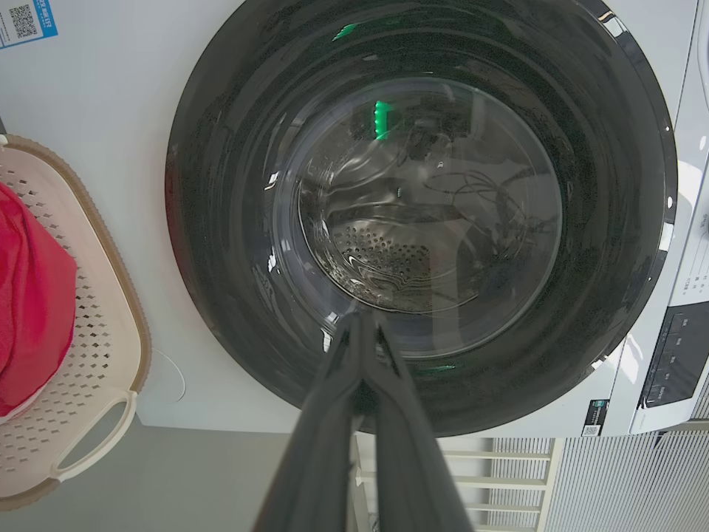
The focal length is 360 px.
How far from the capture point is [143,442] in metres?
0.598

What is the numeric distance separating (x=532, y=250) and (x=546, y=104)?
0.460ft

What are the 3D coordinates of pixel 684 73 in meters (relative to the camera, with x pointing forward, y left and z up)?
(0.263, -0.270, 0.158)

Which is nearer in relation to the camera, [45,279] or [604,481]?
[45,279]

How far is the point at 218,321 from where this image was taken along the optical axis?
39.3cm

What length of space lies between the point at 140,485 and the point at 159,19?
2.162 ft

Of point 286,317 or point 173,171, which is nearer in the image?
point 173,171

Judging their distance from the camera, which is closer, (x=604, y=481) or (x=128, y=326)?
(x=128, y=326)

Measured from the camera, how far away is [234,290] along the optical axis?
0.380 metres

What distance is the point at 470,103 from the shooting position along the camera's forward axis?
0.310m

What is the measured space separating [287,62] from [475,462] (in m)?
1.734

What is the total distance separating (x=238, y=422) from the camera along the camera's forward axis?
51.8 centimetres

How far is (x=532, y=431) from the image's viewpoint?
0.449 m

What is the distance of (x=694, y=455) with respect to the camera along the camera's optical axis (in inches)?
56.58

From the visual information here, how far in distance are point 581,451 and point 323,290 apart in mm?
1700

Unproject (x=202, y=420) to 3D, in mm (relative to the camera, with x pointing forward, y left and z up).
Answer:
(528, 218, -223)

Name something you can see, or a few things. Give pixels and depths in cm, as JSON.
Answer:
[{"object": "washing machine door", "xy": [417, 222], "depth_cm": 39.4}]

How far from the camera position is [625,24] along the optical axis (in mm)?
254
